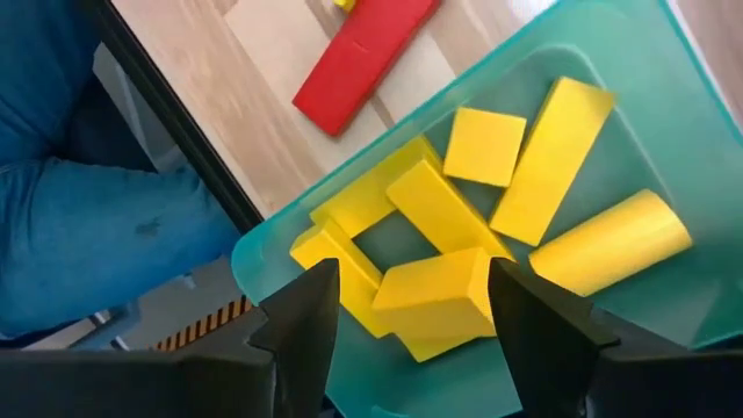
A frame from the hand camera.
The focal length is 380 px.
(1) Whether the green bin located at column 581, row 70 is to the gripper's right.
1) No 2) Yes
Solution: 2)
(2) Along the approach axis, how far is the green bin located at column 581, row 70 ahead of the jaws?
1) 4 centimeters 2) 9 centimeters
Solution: 2)
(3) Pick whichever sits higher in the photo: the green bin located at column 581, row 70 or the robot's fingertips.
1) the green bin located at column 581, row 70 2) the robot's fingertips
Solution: 1)
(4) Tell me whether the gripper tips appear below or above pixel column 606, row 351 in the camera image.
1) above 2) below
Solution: 1)
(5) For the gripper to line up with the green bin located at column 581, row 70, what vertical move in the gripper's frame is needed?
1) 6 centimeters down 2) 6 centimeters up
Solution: 2)
